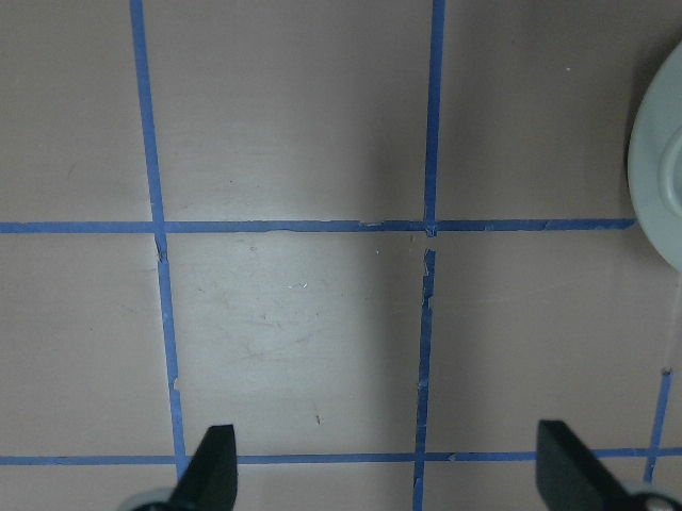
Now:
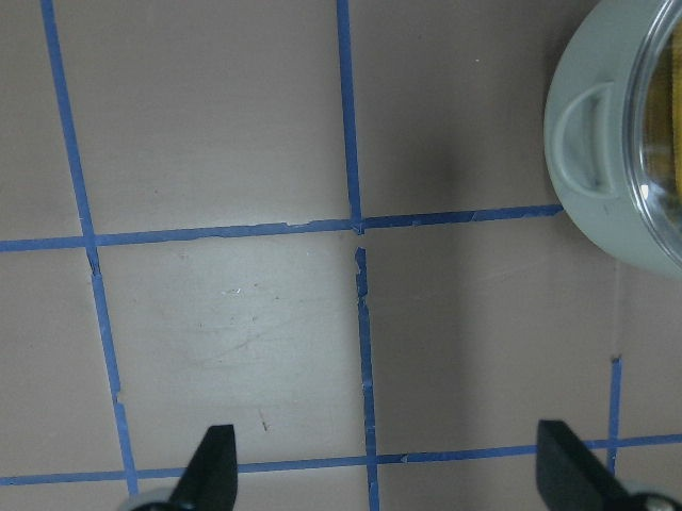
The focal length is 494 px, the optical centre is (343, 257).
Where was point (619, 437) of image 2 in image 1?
[660, 446]
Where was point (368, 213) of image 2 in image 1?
[442, 216]
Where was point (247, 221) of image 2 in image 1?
[320, 217]
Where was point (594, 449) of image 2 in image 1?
[633, 457]
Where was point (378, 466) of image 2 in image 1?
[425, 463]
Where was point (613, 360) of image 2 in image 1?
[664, 372]
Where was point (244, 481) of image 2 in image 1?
[292, 472]
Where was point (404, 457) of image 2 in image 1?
[451, 455]
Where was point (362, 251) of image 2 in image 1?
[432, 253]
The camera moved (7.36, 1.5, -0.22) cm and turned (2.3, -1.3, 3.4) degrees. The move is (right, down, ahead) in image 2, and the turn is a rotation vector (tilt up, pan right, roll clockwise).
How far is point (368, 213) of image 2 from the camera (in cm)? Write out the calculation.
In image 1: (442, 216)
Lens distortion: small
With the camera's turn undone = (442, 216) rotated by (-2.3, 1.3, -3.4) degrees = (451, 230)
Parallax in x = 451 - 368 = 83 px
Pixels from centre = 451 - 343 = 108 px
Depth = (focal length * move right - pixels from centre * move ahead) / parallax = (494 * 7.36 - 108 * (-0.22)) / 83 = (3635.84 - (-23.76)) / 83 = 3659.6 / 83 = 44.1 cm
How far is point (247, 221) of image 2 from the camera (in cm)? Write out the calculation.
In image 1: (320, 217)
Lens distortion: small
With the camera's turn undone = (320, 217) rotated by (-2.3, 1.3, -3.4) degrees = (330, 238)
Parallax in x = 330 - 247 = 83 px
Pixels from centre = 330 - 343 = -13 px
Depth = (focal length * move right - pixels from centre * move ahead) / parallax = (494 * 7.36 - (-13) * (-0.22)) / 83 = (3635.84 - 2.86) / 83 = 3632.98 / 83 = 43.8 cm
